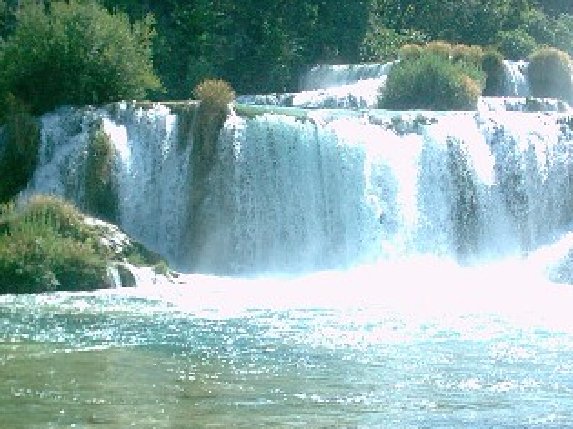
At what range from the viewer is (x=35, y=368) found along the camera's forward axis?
40.3 feet

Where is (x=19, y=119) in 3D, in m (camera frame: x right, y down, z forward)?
(-5.22, -1.87, 23.66)

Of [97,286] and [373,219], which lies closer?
[97,286]

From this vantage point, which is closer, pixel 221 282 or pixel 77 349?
pixel 77 349

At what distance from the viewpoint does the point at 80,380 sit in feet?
38.1

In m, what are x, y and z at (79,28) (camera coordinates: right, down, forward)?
(-4.35, -3.91, 25.37)

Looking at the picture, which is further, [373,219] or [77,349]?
[373,219]

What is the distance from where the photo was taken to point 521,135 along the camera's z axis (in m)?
24.8

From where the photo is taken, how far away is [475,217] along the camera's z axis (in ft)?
78.6

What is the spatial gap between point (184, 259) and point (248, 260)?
4.04ft

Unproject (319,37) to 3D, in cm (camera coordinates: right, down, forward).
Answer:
(109, -592, 4011)

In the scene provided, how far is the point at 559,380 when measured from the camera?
11.8 metres

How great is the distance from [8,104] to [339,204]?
6.99 m

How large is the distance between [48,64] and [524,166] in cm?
1005

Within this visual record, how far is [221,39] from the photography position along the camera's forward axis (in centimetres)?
3876

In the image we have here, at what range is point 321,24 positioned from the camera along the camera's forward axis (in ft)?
132

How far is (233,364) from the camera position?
41.6 ft

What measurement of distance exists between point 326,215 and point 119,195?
13.3ft

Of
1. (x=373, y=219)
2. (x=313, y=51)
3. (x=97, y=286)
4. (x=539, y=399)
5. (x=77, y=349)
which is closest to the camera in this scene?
(x=539, y=399)

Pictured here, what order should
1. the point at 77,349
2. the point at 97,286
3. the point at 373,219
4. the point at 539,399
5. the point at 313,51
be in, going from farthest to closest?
the point at 313,51 → the point at 373,219 → the point at 97,286 → the point at 77,349 → the point at 539,399

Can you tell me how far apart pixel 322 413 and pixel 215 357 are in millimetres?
3241

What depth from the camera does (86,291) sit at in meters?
19.6

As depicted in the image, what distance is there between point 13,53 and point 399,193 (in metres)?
8.57
